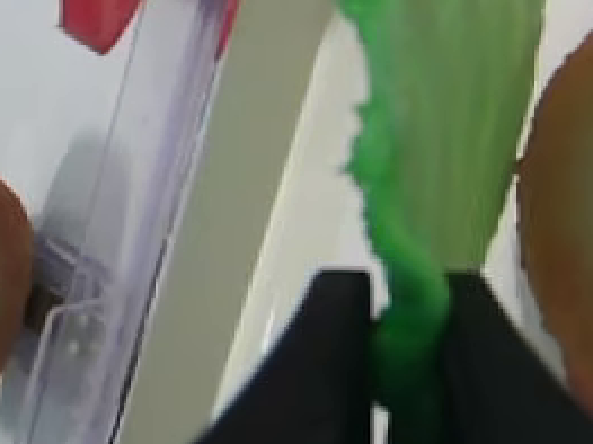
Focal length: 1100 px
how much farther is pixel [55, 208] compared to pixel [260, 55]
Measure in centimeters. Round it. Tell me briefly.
Relative to pixel [260, 55], pixel [55, 208] is further back by 7 cm.
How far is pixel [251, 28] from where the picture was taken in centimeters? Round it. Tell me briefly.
The range from the camera to pixel [251, 28] is 24 cm.
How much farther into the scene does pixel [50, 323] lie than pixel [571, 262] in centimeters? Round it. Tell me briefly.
Relative to the camera, pixel [50, 323] is deeper than pixel [571, 262] by 10 cm.
